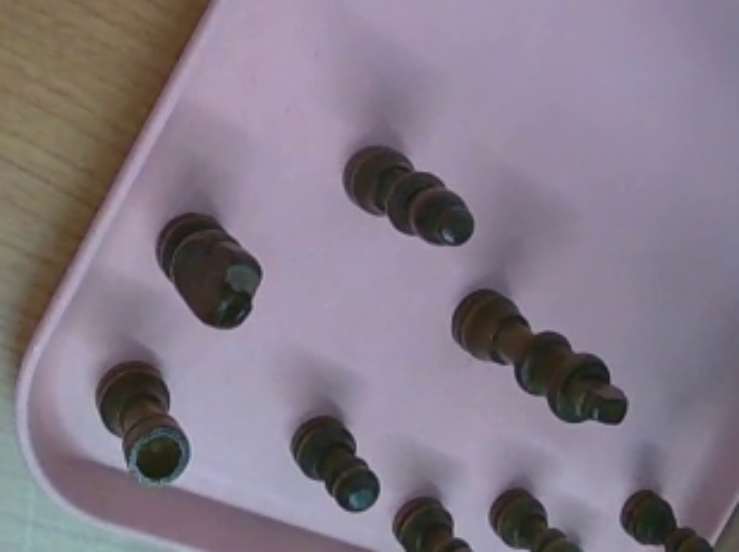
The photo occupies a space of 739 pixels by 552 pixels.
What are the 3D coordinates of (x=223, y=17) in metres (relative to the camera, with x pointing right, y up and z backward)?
(-0.032, 0.057, -0.202)

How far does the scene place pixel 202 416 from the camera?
0.23m

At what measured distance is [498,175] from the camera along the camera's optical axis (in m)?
0.24

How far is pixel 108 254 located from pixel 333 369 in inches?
2.62

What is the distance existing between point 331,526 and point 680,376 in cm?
11.7

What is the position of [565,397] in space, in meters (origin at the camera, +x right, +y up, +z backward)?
(0.045, -0.028, -0.225)

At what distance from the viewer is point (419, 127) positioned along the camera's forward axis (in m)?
0.23

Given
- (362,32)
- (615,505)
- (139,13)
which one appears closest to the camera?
(139,13)

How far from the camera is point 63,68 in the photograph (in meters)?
0.19

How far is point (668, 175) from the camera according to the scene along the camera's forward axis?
10.62 inches

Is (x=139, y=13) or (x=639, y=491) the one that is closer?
(x=139, y=13)

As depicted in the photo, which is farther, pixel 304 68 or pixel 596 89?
pixel 596 89

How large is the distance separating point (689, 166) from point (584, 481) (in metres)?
0.10

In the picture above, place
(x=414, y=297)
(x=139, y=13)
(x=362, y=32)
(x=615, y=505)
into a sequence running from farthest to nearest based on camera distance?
1. (x=615, y=505)
2. (x=414, y=297)
3. (x=362, y=32)
4. (x=139, y=13)

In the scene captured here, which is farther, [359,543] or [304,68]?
[359,543]

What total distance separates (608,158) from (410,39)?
0.07m

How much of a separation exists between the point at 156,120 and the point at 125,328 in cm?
5.1

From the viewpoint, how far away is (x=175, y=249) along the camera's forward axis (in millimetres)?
204

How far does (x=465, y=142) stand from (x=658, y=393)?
0.356 ft

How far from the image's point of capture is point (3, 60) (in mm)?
187

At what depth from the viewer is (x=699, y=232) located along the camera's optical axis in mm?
281

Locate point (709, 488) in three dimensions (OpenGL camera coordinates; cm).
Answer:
(10.6, -6.6, -30.9)

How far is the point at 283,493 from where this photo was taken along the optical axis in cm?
24.7
